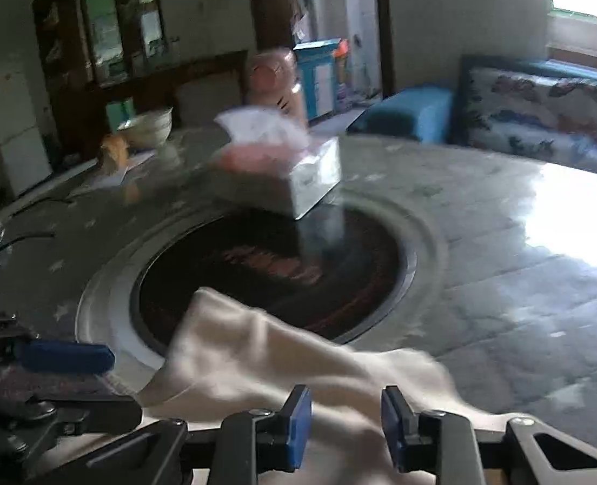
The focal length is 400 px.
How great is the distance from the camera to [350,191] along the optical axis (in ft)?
1.427

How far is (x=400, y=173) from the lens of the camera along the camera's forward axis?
46.3 cm

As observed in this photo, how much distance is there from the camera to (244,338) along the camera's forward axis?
211 millimetres

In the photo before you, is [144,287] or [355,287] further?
[144,287]

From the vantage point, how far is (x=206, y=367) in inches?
7.95

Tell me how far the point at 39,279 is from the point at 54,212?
219 mm

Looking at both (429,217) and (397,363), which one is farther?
(429,217)

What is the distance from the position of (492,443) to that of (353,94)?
4250mm

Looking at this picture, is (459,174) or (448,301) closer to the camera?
(448,301)

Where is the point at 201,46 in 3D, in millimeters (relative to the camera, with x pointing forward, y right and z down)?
(2449, -674, -1334)

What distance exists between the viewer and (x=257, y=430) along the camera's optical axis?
0.087m

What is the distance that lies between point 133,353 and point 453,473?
9.94 inches

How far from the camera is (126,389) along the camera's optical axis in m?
0.232

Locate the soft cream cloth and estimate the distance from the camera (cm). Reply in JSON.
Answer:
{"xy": [259, 356], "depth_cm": 20.5}

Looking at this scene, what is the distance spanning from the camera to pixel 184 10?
2402 millimetres

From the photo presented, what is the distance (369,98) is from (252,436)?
4.451m

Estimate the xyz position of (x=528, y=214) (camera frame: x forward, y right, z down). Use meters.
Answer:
(0.348, 0.223, -0.034)

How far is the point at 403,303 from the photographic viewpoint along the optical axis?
265 mm
